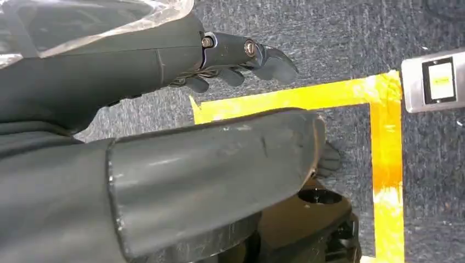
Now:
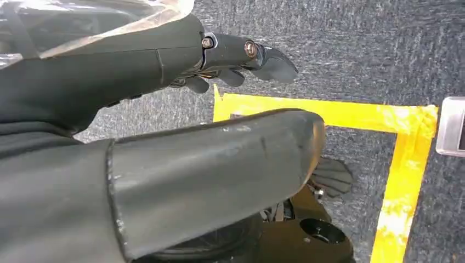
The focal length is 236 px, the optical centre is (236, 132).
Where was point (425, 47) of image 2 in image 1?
[374, 20]
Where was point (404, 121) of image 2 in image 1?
[373, 90]
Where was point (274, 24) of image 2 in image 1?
[235, 28]
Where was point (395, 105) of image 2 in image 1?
[360, 78]
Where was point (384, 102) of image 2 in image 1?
[351, 77]
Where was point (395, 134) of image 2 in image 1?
[367, 104]
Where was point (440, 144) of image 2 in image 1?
[408, 104]
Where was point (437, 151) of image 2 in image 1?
[408, 111]
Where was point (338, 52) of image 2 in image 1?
[299, 41]
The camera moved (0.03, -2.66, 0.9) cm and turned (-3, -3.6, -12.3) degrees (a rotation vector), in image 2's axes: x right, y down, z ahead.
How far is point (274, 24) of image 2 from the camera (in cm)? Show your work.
Match in image 1: (235, 28)
Lens distortion: small
Corrected for the turn = (235, 28) rotated by (3, 3.6, 12.3) degrees = (274, 16)
Parallax in y = 16 - 24 = -8 px, too small to triangulate
Depth ≈ 59.9 cm
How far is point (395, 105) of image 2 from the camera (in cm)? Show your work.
Match in image 1: (360, 78)
Lens distortion: small
Corrected for the turn = (360, 78) rotated by (3, 3.6, 12.3) degrees = (392, 93)
Parallax in y = 93 - 105 = -12 px
Pixels from centre = 93 - 132 = -39 px
Depth = (focal length * move down - pixels from centre * move ahead) / parallax = (236 * (-2.66) - (-39) * 0.9) / (-12) = (-627.76 - (-35.1)) / (-12) = -592.66 / (-12) = 49.4 cm
